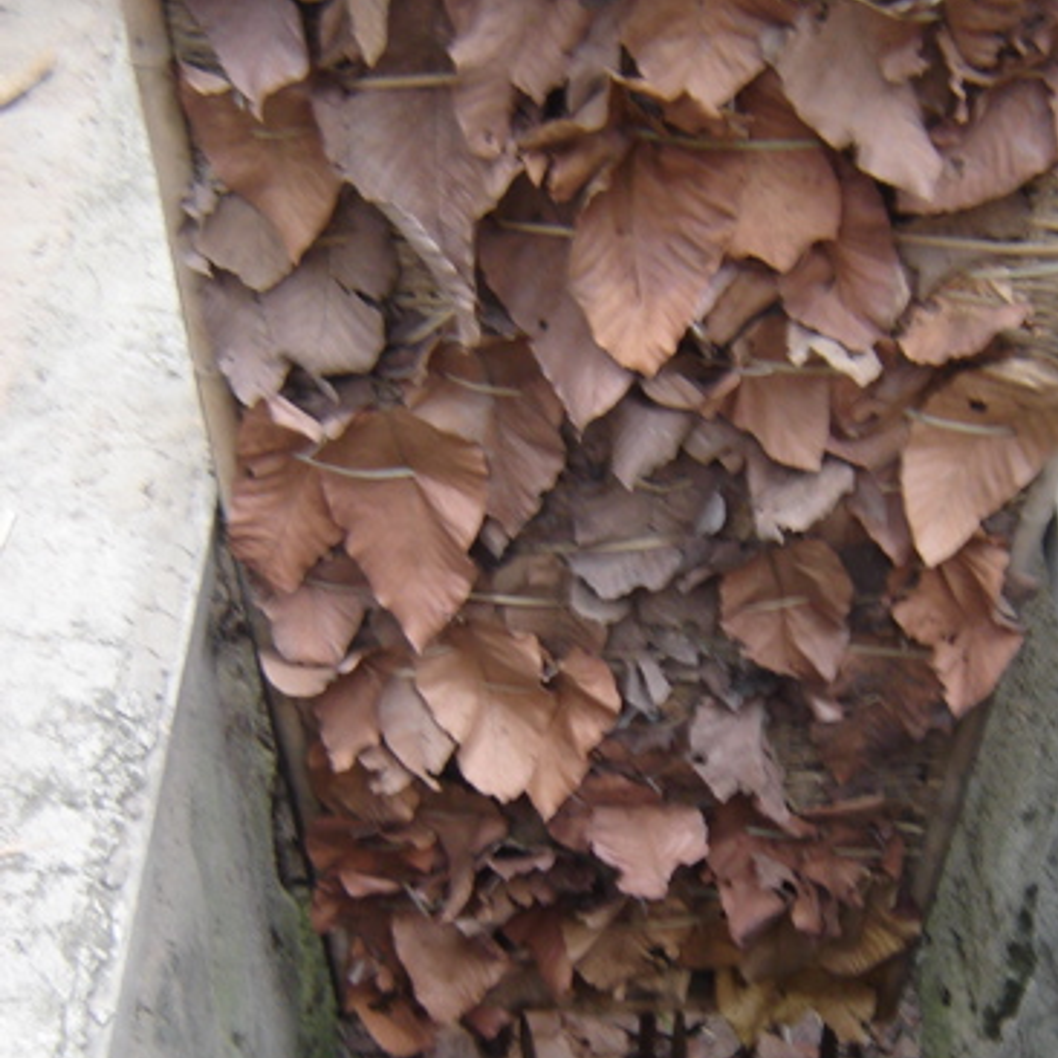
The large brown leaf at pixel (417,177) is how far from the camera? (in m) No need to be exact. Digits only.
2.0
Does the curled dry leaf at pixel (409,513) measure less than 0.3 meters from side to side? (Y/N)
Y
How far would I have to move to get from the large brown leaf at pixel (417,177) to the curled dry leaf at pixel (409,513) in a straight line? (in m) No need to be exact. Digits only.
0.3
